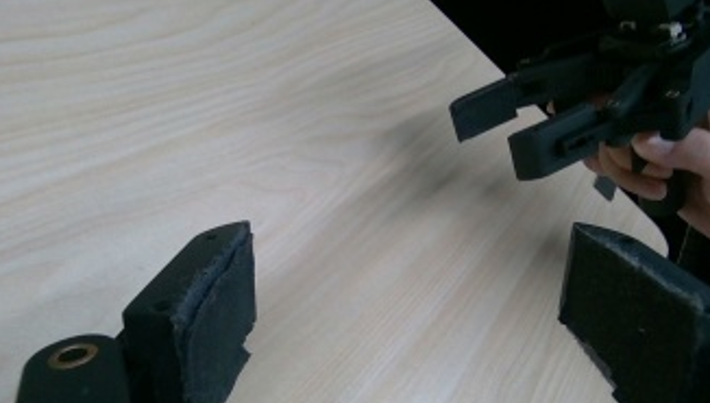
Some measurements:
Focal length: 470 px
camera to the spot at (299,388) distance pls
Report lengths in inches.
7.6 inches
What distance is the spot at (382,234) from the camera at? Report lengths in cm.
26.6 centimeters
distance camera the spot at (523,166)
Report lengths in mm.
215 millimeters
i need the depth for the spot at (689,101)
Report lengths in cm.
20.1 centimeters
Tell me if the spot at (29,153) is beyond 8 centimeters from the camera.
yes
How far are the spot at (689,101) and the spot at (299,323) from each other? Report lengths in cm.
19.6 centimeters
